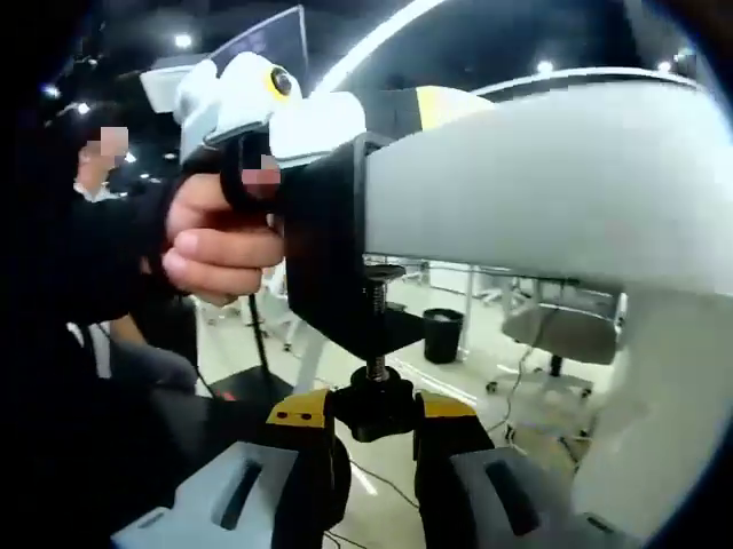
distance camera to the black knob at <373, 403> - 4 inches
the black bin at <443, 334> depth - 53 inches
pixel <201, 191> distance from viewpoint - 4 inches
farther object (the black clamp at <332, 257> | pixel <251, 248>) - pixel <251, 248>
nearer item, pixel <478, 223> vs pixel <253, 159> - pixel <478, 223>
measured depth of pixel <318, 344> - 28 inches
